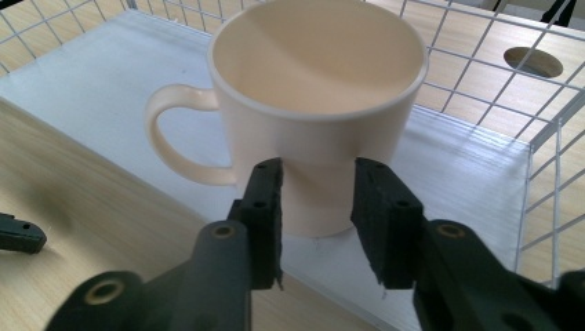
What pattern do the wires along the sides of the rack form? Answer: The wires form an open grid pattern.
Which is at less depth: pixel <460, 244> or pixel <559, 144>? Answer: Pixel <460, 244>.
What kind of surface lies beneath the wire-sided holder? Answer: A light brown surface with a wood-grain appearance lies beneath it.
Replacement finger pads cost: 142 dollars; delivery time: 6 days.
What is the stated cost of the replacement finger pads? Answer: The replacement finger pads cost 142 dollars.
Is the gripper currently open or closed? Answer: It is open.
